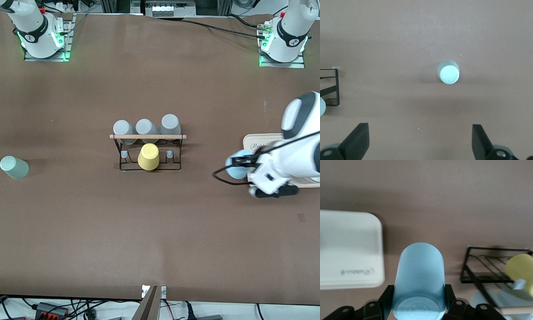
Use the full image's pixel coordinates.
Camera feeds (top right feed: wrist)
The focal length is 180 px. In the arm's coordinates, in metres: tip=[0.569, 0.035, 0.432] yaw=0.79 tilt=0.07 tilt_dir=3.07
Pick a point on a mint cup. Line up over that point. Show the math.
Mint cup: pixel (448, 73)
Where the gripper would land: (435, 74)
Gap right in the picture ~ 0.040 m
Gap up in the picture ~ 0.012 m
Picture right, in the arm's axes = (cos(yaw), sin(yaw)) = (cos(0.79), sin(0.79)) = (0.704, 0.710)
Picture up, in the arm's axes = (-sin(yaw), cos(yaw)) = (-0.710, 0.704)
Move = gap right * picture right + gap up * picture up = 0.040 * (0.704, 0.710) + 0.012 * (-0.710, 0.704) = (0.020, 0.037) m
Goal = tip + move = (0.569, 0.035) + (0.020, 0.037) = (0.589, 0.072) m
Distance to move = sqrt(0.020**2 + 0.037**2) = 0.042 m
Lined up to begin with (within 0.02 m)? 0.042 >= 0.02, so no
